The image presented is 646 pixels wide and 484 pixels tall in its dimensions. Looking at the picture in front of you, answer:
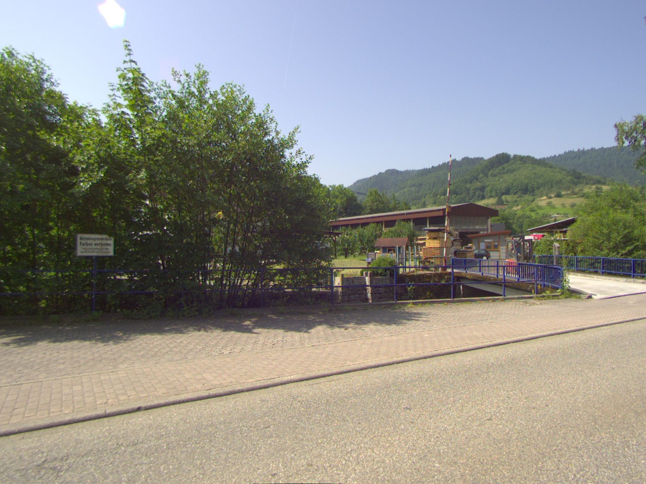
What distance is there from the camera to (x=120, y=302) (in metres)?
9.76

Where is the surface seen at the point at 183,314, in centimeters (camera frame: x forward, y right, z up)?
(930, -335, -166)

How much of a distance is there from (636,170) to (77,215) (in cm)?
2717

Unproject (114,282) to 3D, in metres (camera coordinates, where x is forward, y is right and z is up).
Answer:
(9.25, -4.99, -0.94)

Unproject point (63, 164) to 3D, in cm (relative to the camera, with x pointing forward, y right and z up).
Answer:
(913, -616, 177)

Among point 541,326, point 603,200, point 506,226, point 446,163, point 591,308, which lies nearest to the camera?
point 541,326

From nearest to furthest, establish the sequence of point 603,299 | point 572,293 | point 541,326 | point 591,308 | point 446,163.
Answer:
point 541,326 → point 591,308 → point 603,299 → point 572,293 → point 446,163

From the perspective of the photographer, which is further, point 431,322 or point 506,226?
point 506,226

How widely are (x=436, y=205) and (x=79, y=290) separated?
253 feet

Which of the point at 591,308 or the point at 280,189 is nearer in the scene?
the point at 280,189

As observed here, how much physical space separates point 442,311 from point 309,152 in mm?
5191

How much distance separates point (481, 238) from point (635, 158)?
104 ft

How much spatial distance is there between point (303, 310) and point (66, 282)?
5.58 meters

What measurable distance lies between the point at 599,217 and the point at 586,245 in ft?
8.47

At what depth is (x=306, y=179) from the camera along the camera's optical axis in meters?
10.3

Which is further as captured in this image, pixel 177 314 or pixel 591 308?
pixel 591 308

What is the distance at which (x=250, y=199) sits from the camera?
11.6m

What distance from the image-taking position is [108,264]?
1094cm

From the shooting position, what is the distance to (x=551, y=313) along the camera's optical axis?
10025 mm

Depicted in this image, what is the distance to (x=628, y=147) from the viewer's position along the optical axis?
22854 mm

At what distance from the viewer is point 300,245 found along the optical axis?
38.2 feet

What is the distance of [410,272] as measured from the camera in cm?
2526

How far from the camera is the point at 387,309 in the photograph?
10550 millimetres
